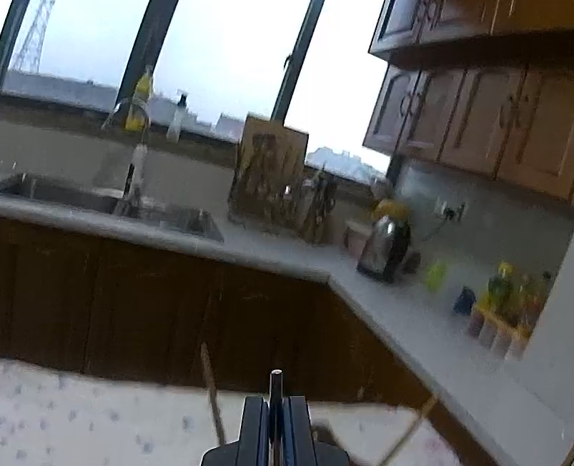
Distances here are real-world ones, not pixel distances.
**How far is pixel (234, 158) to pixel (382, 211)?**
0.68 meters

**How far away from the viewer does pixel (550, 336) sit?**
0.95 meters

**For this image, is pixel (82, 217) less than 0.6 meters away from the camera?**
no

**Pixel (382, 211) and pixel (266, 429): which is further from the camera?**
pixel (382, 211)

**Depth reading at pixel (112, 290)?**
1.25 meters

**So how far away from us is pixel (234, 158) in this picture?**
1.85 meters

